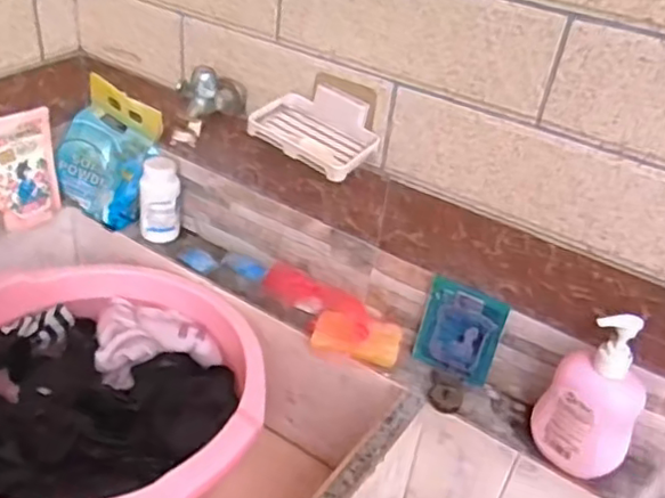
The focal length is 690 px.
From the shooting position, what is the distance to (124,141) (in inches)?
38.71

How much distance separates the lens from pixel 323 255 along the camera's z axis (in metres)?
0.890

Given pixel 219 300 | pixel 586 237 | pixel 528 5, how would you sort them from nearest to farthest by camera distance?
pixel 528 5 → pixel 586 237 → pixel 219 300

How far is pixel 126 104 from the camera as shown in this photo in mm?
982

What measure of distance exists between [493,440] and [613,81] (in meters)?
0.391

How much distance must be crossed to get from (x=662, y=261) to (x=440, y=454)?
0.329 m

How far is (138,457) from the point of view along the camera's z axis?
28.80 inches

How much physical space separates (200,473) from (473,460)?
1.027ft

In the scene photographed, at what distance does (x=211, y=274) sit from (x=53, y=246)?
294 millimetres

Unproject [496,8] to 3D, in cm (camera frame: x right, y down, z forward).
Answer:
(14.6, -21.5, 63.3)

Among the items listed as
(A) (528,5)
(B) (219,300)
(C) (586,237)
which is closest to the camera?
(A) (528,5)

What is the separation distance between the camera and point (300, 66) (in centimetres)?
78.3

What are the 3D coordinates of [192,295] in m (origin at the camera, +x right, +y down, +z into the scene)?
(-0.195, 0.065, 0.943)

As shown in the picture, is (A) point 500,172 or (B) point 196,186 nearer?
(A) point 500,172

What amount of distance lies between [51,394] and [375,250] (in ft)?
1.440

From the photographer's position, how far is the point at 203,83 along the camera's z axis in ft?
2.587

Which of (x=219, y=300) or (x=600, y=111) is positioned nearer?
(x=600, y=111)

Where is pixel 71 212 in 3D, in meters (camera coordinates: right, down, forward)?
(-0.408, -0.057, 1.050)

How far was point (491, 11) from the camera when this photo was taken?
637mm

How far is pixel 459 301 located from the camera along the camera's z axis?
79.0 cm

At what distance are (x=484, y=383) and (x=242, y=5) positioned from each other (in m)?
0.523

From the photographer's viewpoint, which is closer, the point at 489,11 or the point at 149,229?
the point at 489,11

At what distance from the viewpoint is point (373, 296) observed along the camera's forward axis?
87.0 cm
